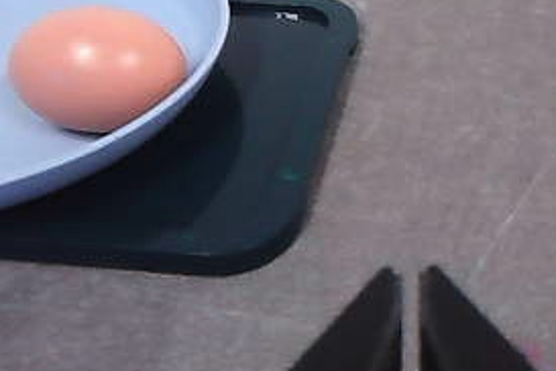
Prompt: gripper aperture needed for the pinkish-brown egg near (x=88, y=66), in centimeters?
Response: 4.9

